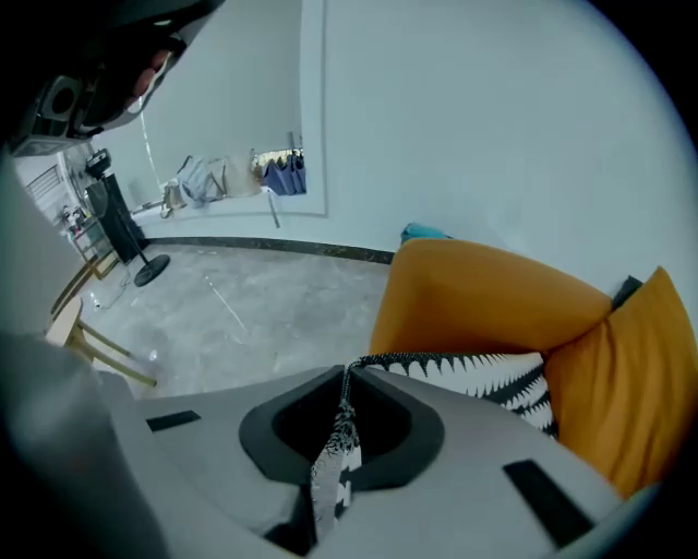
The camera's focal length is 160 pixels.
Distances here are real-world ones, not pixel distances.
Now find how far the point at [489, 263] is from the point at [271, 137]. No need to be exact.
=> About 120 cm
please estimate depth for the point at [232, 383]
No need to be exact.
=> About 48 cm
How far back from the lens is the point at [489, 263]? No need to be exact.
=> About 18 cm
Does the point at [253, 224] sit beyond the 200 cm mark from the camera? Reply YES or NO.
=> NO
